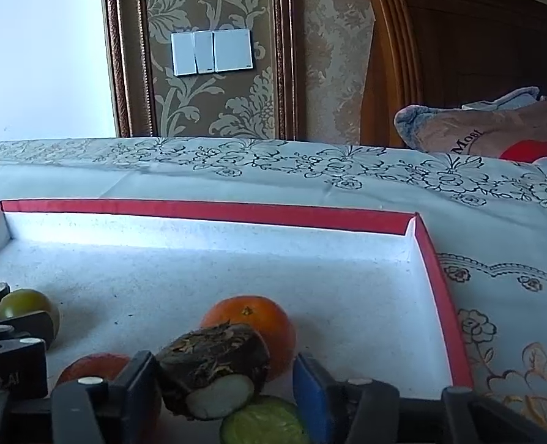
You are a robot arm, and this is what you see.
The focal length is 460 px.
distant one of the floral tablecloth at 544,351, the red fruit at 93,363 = floral tablecloth
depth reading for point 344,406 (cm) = 9.5
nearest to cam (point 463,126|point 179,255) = point 179,255
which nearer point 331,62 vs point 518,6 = point 331,62
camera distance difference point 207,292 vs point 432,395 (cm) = 7.6
